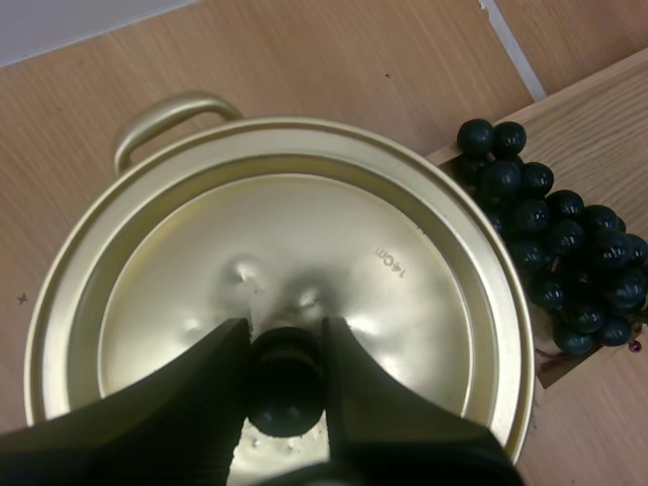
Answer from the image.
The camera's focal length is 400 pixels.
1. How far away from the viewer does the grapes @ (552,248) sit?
It's roughly 213 mm from the lens.
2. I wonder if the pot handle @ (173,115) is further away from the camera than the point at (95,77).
No.
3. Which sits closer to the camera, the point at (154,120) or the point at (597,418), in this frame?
It's the point at (154,120).
